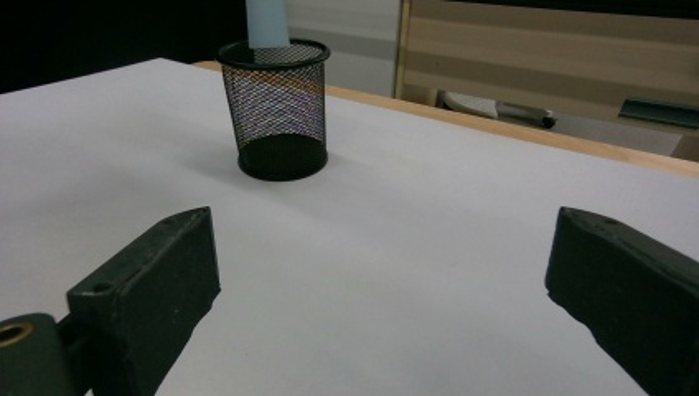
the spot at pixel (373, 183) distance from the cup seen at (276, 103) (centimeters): 10.2
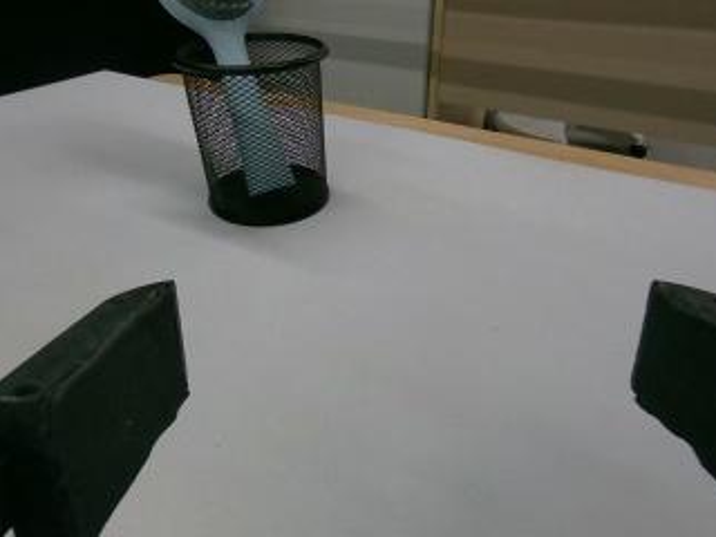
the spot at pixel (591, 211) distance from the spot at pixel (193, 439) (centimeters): 27.9
